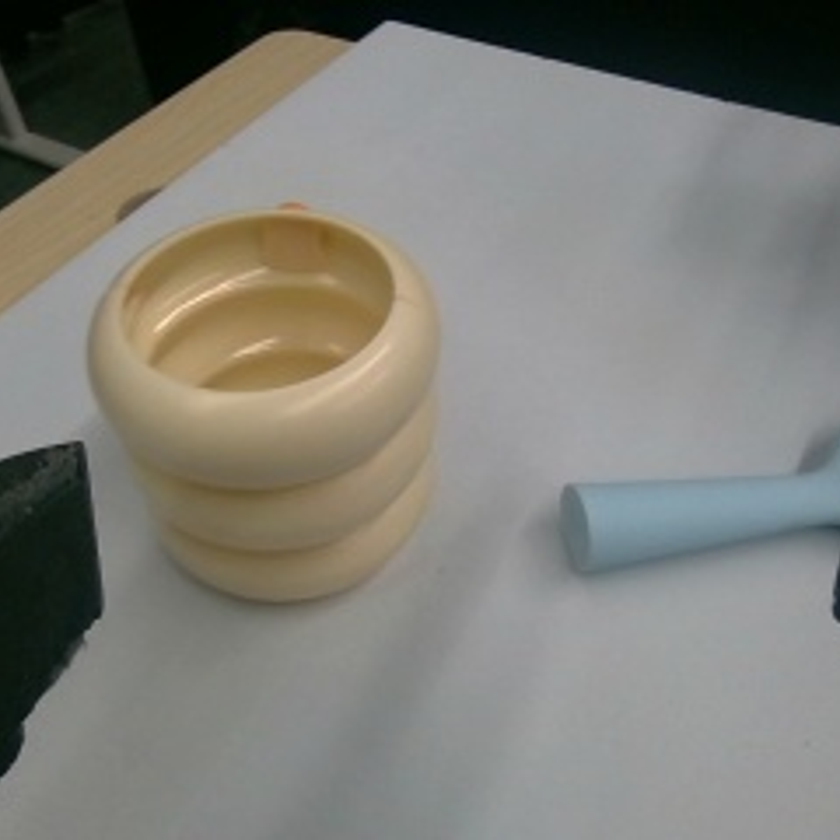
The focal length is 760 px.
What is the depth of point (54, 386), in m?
0.329
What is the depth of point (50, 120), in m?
1.824
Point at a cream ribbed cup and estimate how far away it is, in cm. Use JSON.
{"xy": [260, 400], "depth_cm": 19.3}
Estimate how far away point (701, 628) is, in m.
0.258
